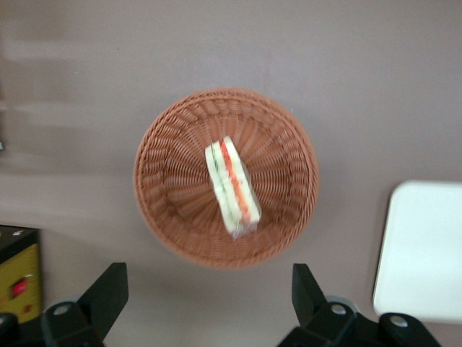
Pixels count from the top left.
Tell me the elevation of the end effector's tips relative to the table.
33.8 cm
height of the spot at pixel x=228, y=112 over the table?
1.6 cm
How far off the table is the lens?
48.6 cm
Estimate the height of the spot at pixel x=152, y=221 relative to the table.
5.2 cm
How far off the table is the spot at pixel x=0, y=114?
0.0 cm
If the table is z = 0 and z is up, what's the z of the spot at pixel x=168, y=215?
2.3 cm
